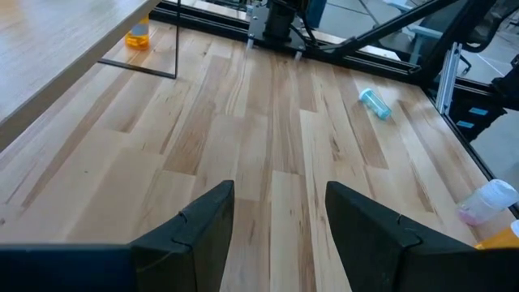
Would the claim 'the white bottle at (496, 195) sits to the left of the orange bottle at (138, 36) from the camera's view' be accurate? Answer in JSON.
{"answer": "no"}
Would a hand coming straight in from the left edge of the frame pass the orange bottle at (138, 36)'s horizontal position before reaching the white bottle at (496, 195)'s? Answer in JSON.
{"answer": "yes"}
